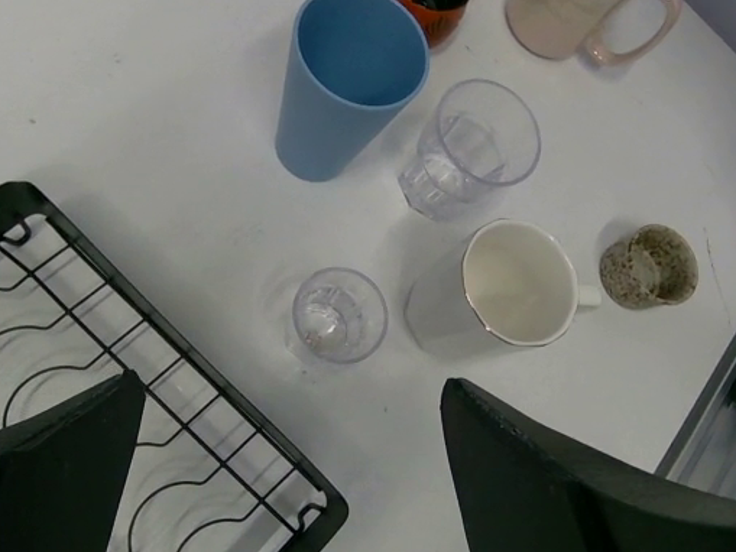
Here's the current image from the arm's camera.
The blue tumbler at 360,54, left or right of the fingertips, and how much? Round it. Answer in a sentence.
It comes to 0.04 m right.

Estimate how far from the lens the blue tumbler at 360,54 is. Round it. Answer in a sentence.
The camera is 0.39 m from the blue tumbler at 360,54.

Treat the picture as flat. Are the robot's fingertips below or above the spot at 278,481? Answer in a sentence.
In the picture, the robot's fingertips are above the spot at 278,481.

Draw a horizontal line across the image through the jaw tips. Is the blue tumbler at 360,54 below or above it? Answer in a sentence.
In the image, the blue tumbler at 360,54 is above the jaw tips.

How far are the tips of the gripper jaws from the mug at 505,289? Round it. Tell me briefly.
My estimate: 0.29 m.

